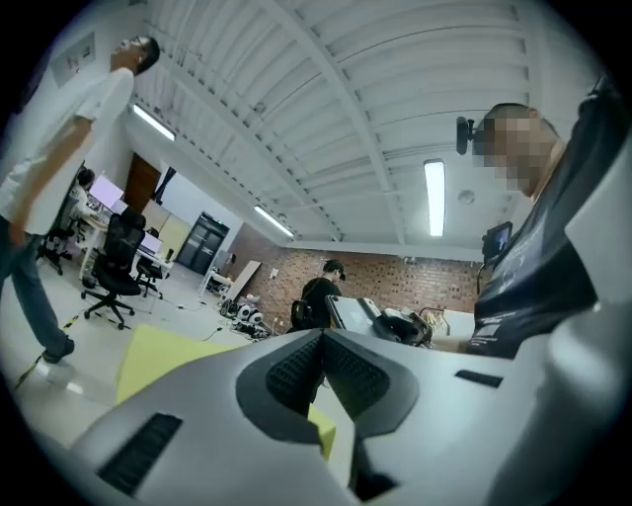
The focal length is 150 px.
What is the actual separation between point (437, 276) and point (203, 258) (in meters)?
7.90

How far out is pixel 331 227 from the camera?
284.5 cm

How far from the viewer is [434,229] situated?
1439mm

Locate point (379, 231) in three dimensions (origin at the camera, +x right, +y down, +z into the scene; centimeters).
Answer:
(108.6, -42.1, 254.1)

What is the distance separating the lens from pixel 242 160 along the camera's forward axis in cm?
199.5

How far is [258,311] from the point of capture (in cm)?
326.9

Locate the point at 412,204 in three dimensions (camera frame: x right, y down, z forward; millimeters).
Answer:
(1210, -665, 1697)

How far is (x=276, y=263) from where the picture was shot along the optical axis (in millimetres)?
3939

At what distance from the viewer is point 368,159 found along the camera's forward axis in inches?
55.63

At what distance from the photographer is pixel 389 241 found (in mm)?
2449

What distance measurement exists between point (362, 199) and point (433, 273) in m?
1.46

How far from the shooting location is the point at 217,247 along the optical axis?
6.20 metres

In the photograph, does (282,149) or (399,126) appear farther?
(282,149)

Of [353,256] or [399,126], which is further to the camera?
[353,256]

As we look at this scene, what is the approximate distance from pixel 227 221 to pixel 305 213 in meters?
5.44

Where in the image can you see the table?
[168,358]

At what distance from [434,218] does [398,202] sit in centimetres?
57.8

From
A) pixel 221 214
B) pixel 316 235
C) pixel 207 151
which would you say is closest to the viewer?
pixel 207 151
